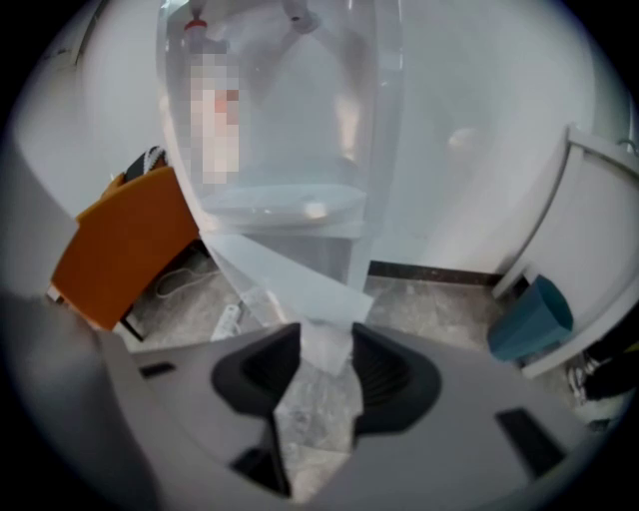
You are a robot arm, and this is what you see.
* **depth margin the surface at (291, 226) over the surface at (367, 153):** 0.036 m.
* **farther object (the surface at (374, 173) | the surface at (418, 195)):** The surface at (418, 195).
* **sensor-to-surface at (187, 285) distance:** 0.619 m.
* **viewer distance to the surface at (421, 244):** 0.490 m.
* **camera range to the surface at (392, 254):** 0.548 m.
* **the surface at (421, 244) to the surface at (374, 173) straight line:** 0.468 m.
